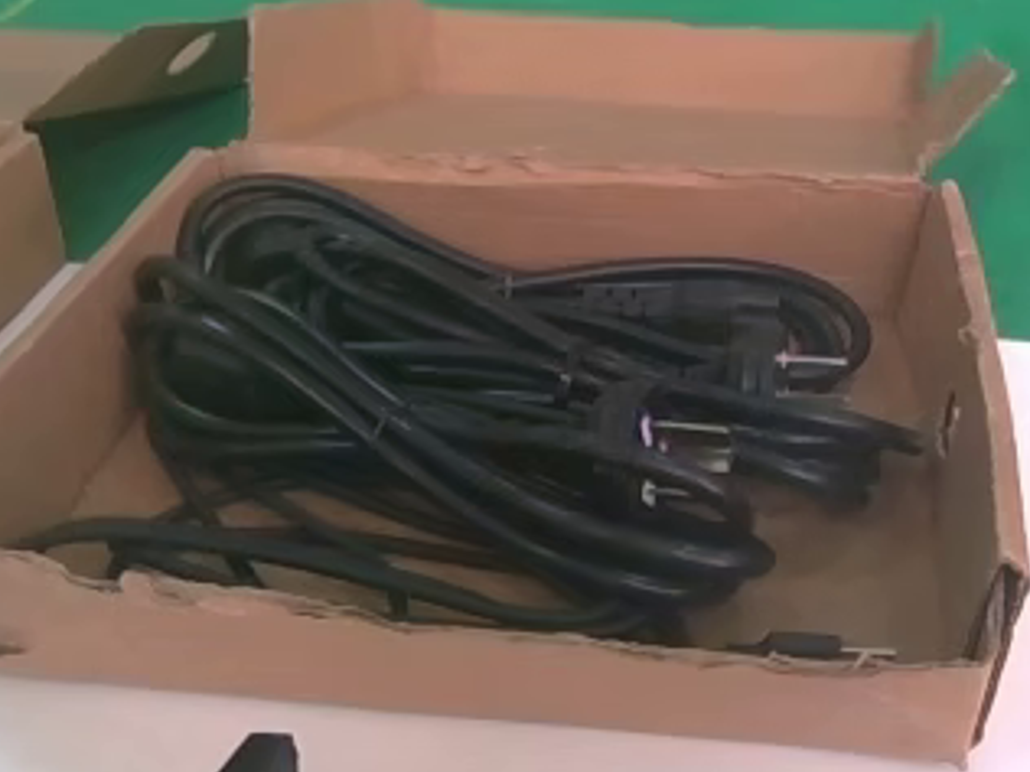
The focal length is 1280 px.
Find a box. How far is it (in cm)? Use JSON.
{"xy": [516, 187], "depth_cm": 41.2}
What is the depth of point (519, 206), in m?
0.414
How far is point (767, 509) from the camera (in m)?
0.339
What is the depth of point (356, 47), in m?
0.522
